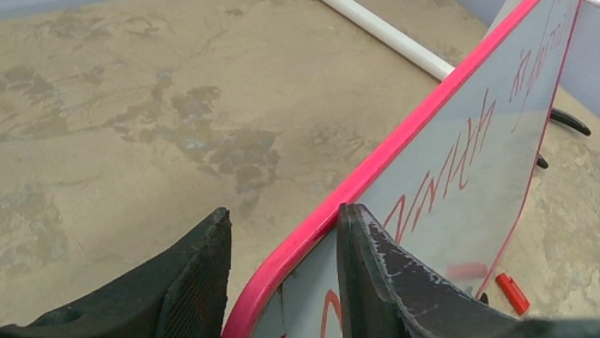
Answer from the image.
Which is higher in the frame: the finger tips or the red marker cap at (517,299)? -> The finger tips
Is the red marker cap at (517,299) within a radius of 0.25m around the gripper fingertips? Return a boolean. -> False
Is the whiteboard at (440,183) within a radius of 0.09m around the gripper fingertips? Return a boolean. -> False
